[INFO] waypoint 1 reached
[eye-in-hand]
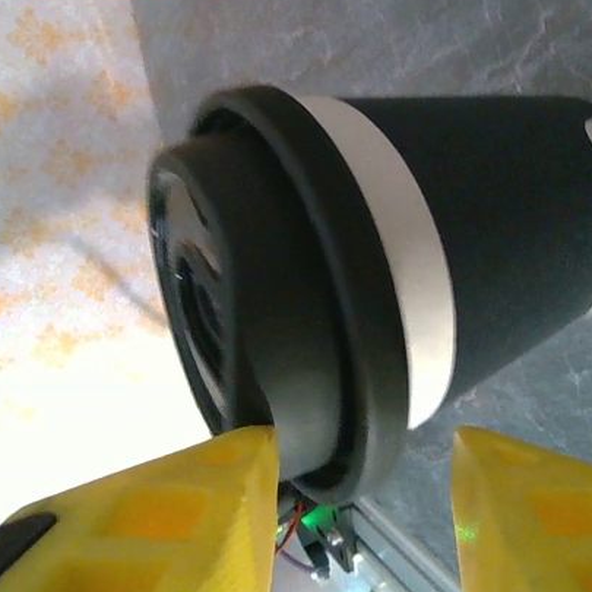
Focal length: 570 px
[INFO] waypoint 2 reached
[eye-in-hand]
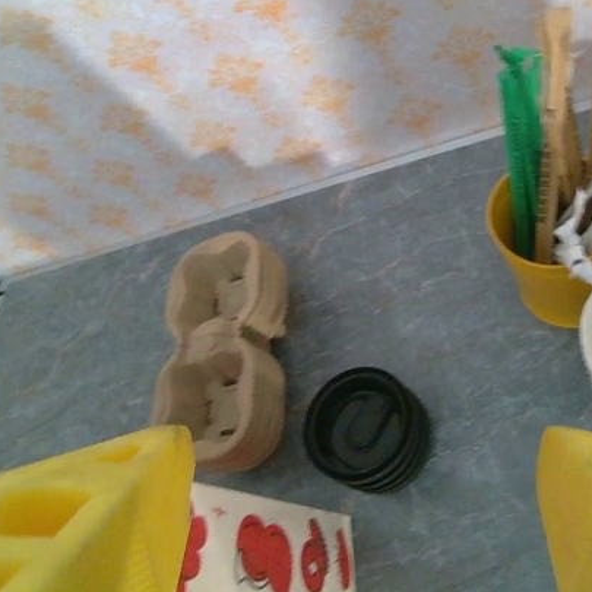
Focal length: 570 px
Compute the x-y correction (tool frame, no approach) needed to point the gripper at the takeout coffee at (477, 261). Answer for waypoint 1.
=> Move 21 millimetres right and 21 millimetres up.
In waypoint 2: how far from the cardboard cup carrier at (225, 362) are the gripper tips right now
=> 441 millimetres, roughly.
